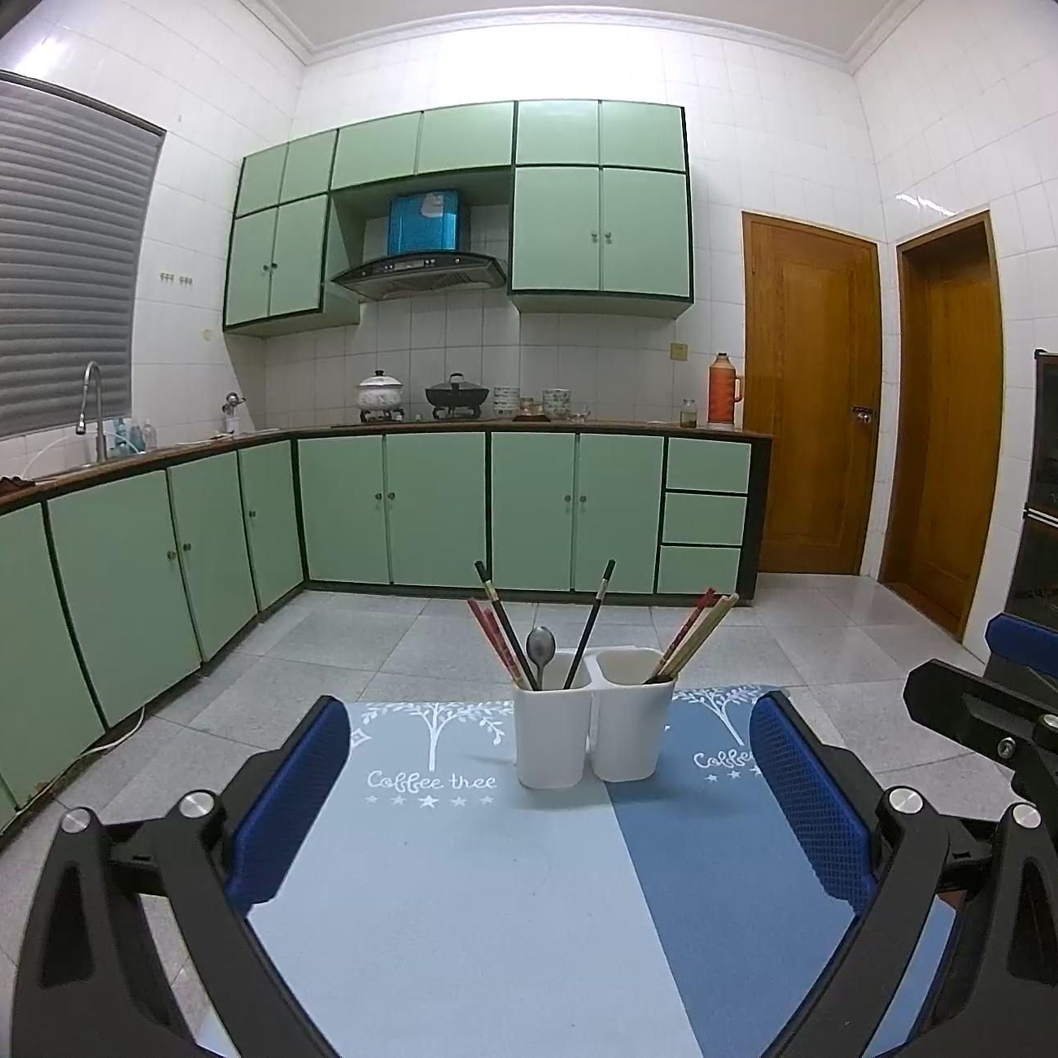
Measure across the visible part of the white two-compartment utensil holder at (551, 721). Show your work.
True span ≈ 6.8 cm
Edges: (514, 719), (590, 719)
Span in pixels = 590 − 514 = 76 px
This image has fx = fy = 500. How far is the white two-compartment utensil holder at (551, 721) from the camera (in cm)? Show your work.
Distance = focal length × true span / span in pixels = 500 × 6.8 / 76 = 44.7 cm
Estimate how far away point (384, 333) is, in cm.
240.1
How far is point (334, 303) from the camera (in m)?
2.080
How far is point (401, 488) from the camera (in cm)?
210.3
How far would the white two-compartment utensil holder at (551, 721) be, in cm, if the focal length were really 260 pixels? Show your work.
Distance = focal length × true span / span in pixels = 260 × 6.8 / 76 = 23.3 cm
